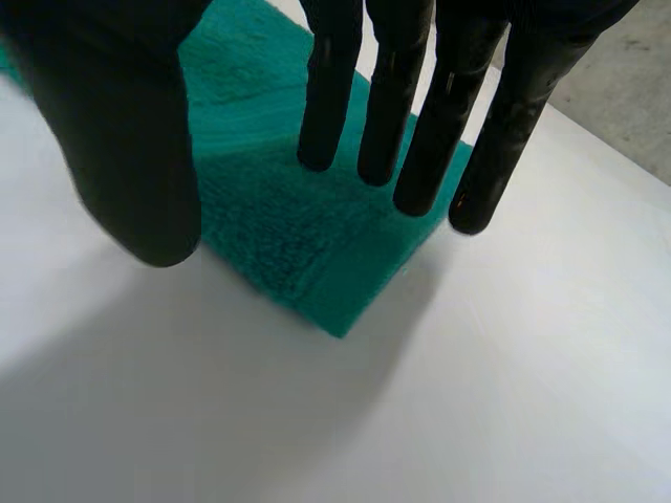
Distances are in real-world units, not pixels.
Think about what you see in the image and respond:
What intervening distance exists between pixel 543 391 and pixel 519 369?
0.014 meters

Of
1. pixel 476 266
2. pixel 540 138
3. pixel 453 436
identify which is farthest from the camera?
pixel 540 138

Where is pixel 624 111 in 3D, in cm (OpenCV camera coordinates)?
(39.5, -18.5, 55.2)

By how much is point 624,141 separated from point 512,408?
0.554 meters

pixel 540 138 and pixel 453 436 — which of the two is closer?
pixel 453 436

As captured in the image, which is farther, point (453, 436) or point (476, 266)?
point (476, 266)

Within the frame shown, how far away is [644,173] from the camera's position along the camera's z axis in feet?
1.798

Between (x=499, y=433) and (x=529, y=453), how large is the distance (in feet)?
0.050

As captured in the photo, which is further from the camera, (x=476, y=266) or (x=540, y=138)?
(x=540, y=138)

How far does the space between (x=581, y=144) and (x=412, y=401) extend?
0.466 meters

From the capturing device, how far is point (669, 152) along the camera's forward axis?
1.801 feet

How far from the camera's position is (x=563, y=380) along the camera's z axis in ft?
0.640

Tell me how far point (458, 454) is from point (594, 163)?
413 millimetres

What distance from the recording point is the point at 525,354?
0.641 ft

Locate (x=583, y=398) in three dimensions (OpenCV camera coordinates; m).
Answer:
(0.119, 0.071, 0.193)

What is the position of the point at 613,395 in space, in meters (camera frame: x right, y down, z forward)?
(0.139, 0.073, 0.201)

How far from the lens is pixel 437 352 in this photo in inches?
7.19

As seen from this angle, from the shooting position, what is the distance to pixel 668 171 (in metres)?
0.558

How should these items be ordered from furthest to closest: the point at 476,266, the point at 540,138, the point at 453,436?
the point at 540,138 > the point at 476,266 > the point at 453,436

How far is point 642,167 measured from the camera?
0.569 metres

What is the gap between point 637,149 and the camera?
1.849 feet

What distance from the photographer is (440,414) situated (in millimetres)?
166

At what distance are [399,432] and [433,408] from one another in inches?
0.74
